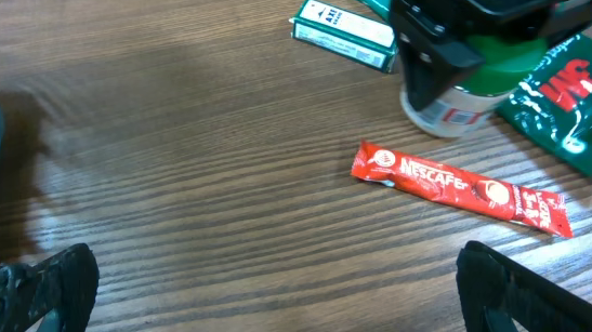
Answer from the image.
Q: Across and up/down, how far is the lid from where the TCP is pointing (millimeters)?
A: right 133 mm, up 25 mm
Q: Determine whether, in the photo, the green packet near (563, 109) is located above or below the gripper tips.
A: above
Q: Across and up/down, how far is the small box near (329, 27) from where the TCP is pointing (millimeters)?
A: right 43 mm, up 25 mm
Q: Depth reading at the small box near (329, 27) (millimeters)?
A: 301 mm
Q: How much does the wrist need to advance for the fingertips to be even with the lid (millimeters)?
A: 128 mm
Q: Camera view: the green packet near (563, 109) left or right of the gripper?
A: right
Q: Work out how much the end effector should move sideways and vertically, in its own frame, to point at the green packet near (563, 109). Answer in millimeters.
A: right 229 mm, down 31 mm
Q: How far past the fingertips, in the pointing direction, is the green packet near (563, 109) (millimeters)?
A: 192 mm
